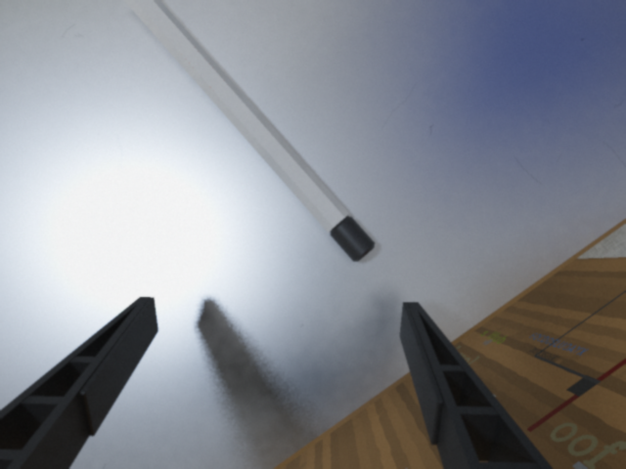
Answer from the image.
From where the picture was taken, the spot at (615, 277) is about 0.389 m away.
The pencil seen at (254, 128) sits 0.137 m from the camera.
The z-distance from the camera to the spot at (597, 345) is 0.311 m.
